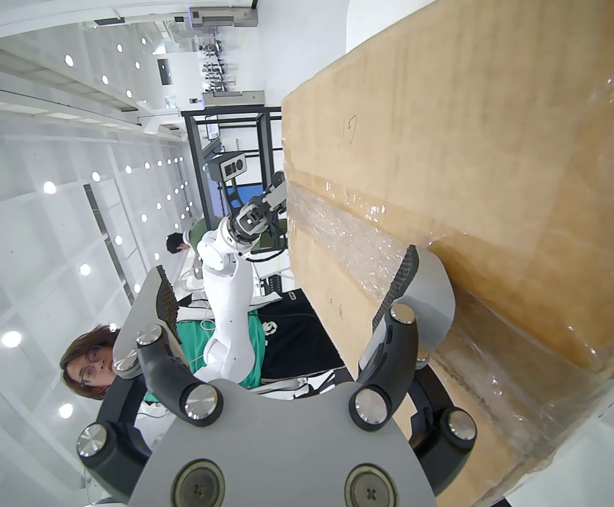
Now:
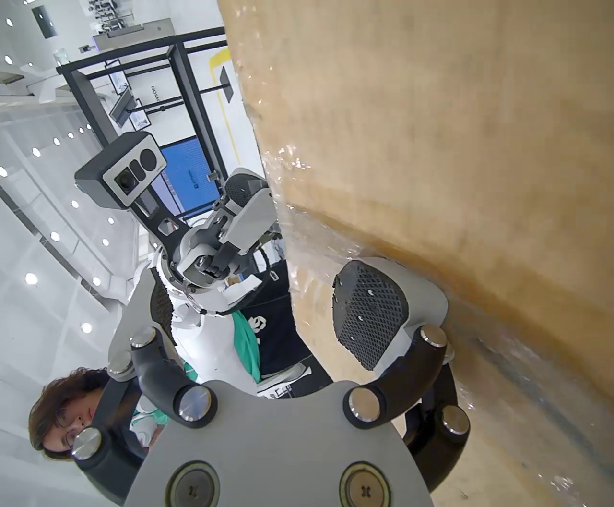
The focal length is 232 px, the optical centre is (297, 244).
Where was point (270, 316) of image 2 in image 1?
[281, 326]
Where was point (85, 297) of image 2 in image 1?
[122, 299]
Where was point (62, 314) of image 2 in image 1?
[98, 307]
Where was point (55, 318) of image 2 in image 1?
[91, 308]
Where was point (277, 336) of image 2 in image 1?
[282, 344]
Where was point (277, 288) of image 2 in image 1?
[292, 307]
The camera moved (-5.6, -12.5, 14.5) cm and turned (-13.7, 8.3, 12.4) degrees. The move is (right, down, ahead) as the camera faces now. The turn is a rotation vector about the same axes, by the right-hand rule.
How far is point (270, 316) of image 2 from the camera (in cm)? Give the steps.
In image 1: (281, 326)
Lens distortion: small
Corrected for the turn = (281, 326) rotated by (13.7, -8.3, -12.4) degrees = (260, 273)
Shift in y = 273 - 316 = -43 px
Pixels from centre = 273 - 244 = 29 px
Depth = (focal length * move down - pixels from centre * move ahead) / shift = (232 * (-12.5) - 29 * 14.5) / (-43) = (-2900 - 420.5) / (-43) = -3320.5 / (-43) = 77.2 cm
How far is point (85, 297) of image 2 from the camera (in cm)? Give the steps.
In image 1: (122, 299)
Lens distortion: too large to triangulate
Estimated depth: about 375.5 cm
